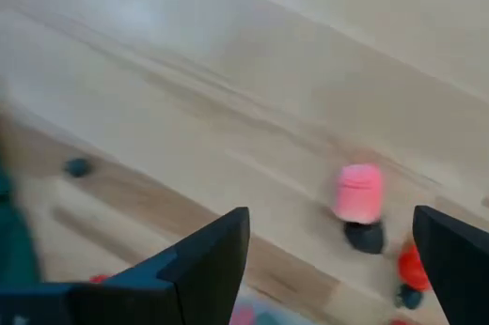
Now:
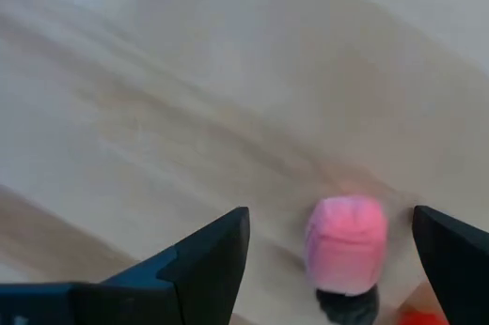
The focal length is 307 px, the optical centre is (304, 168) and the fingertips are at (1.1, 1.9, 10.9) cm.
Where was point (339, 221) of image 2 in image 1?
[351, 176]
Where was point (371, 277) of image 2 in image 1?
[375, 211]
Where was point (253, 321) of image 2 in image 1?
[298, 256]
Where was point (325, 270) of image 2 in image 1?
[344, 207]
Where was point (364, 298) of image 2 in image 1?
[373, 229]
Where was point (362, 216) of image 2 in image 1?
[367, 174]
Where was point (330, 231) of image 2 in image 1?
[346, 182]
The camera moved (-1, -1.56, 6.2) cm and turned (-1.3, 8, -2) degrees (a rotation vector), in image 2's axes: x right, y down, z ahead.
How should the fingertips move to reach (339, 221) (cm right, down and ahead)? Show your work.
In image 1: (351, 176)
Lens distortion: small
Corrected for the turn = (351, 176) rotated by (1.3, -8, 2) degrees = (308, 170)
Shift in y = 170 - 221 = -51 px
Pixels from centre = 170 - 168 = 2 px
Depth = (focal length × move down - pixels from centre × move ahead) / shift = (307 × (-1.56) - 2 × 6.2) / (-51) = (-478.92 - 12.4) / (-51) = -491.32 / (-51) = 9.6 cm
Right of the camera = (x - centre x) × depth / focal length = (339 - 304) × 9.6 / 307 = 1.1 cm
Down from the camera = (y - centre y) × depth / focal length = (221 - 168) × 9.6 / 307 = 1.7 cm
From the fingertips = (right, down, depth) - fingertips = (1.1, 1.7, 9.6) - (1.1, 1.9, 10.9) = (0.0, -0.2, -1.3) cm
Between the fingers? yes
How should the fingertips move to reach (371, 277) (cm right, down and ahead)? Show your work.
In image 1: (375, 211)
Lens distortion: small
Corrected for the turn = (375, 211) rotated by (1.3, -8, 2) degrees = (329, 205)
Shift in y = 205 - 277 = -72 px
Pixels from centre = 205 - 168 = 37 px
Depth = (focal length × move down - pixels from centre × move ahead) / shift = (307 × (-1.56) - 37 × 6.2) / (-72) = (-478.92 - 229.4) / (-72) = -708.32 / (-72) = 9.8 cm
Right of the camera = (x - centre x) × depth / focal length = (371 - 304) × 9.8 / 307 = 2.1 cm
Down from the camera = (y - centre y) × depth / focal length = (277 - 168) × 9.8 / 307 = 3.5 cm
From the fingertips = (right, down, depth) - fingertips = (2.1, 3.5, 9.8) - (1.1, 1.9, 10.9) = (1.0, 1.6, -1.1) cm
Between the fingers? maybe
